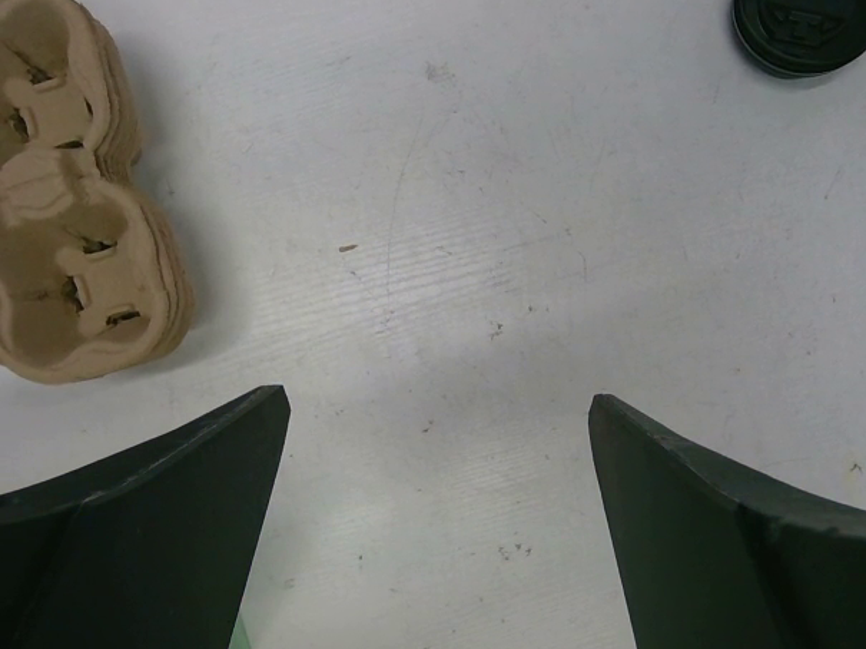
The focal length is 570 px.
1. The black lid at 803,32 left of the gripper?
no
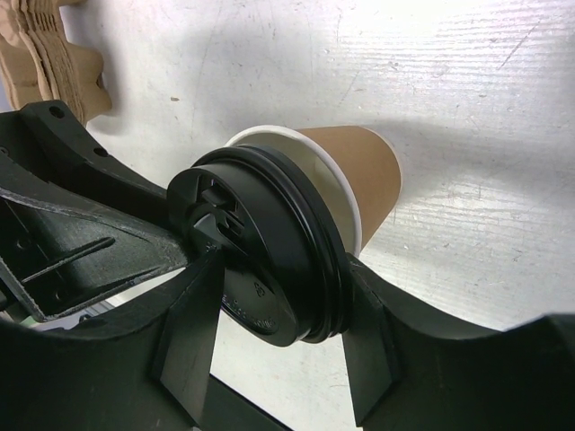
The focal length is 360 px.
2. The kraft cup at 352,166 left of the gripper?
no
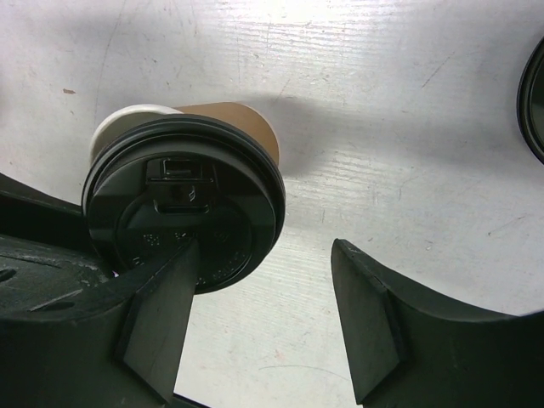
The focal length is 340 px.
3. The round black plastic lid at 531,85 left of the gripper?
no
